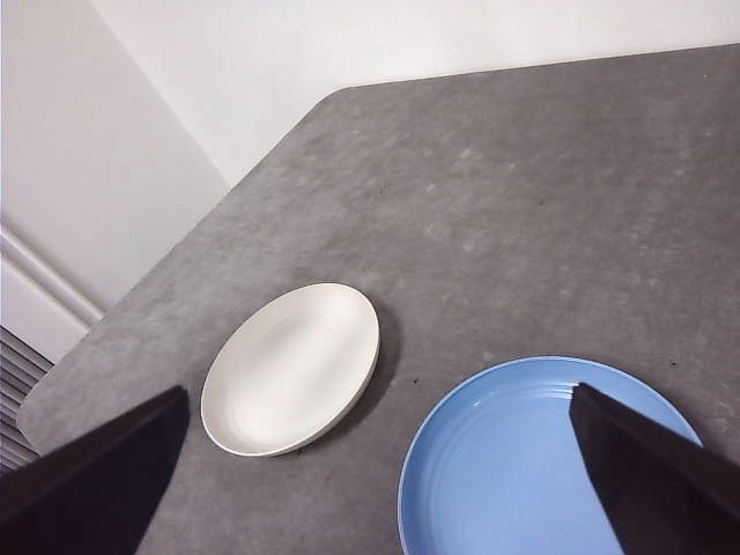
Query: how far left-right is the white plate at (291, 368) relative to the hand
Report lengths in cm. Format: JSON Positive means right.
Result: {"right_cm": -9.1}
